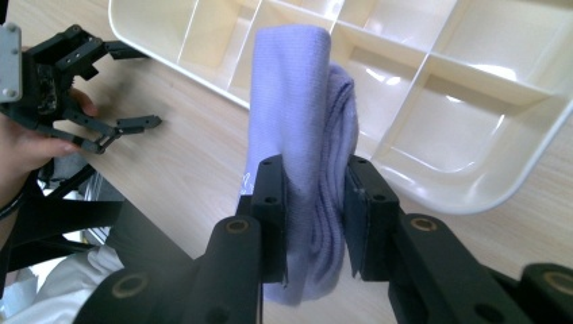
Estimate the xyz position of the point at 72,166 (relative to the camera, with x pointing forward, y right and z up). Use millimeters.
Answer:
(1408, -1031, -19)

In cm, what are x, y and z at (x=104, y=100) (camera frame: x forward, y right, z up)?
(35.7, -22.1, 7.6)

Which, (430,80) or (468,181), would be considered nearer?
(468,181)

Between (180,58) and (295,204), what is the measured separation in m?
0.192

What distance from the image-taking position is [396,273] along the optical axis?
0.241 ft

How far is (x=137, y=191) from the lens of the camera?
1.101ft

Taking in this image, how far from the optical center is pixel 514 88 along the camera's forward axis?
145 mm

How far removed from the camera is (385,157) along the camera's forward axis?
0.652 ft

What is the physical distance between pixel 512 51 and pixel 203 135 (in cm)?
24.8

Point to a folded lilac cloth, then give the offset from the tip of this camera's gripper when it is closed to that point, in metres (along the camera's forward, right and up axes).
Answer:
(304, 135), offset (-0.024, -0.003, 0.016)

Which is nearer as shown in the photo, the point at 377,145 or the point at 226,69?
the point at 377,145

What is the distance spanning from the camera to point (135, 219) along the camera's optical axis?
42.4cm

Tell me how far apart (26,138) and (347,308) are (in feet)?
1.108

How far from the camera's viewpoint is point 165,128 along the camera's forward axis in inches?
12.24

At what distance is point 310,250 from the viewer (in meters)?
0.097

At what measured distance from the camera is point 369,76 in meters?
0.213

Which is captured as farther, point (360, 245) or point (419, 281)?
point (360, 245)

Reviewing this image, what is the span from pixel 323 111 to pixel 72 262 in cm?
53.5
